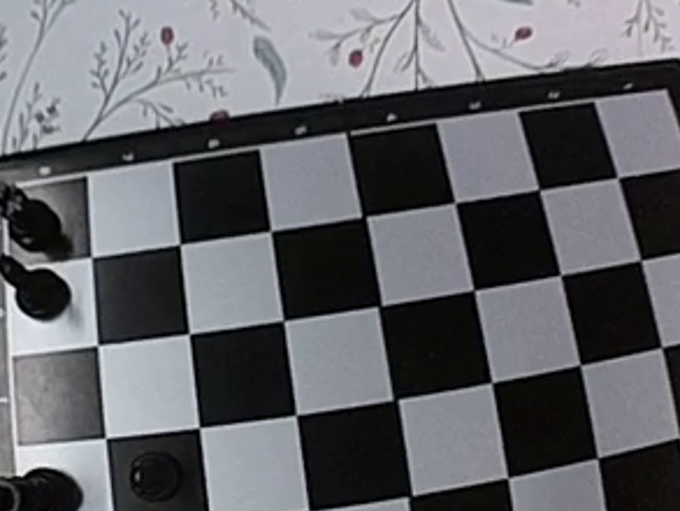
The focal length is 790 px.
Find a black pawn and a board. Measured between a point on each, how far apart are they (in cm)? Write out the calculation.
Black pawn: at (45, 293), depth: about 26.3 cm
Board: at (442, 337), depth: about 25.1 cm
Difference in the image plane: about 13.3 cm
Depth difference = 26.3 - 25.1 = 1.2 cm
Distance = sqrt(difference in the image plane^2 + depth difference^2) = sqrt(13.3^2 + 1.2^2) = 13.4 cm
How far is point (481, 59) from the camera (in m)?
0.302
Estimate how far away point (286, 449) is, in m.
0.245
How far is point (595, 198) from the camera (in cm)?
26.1
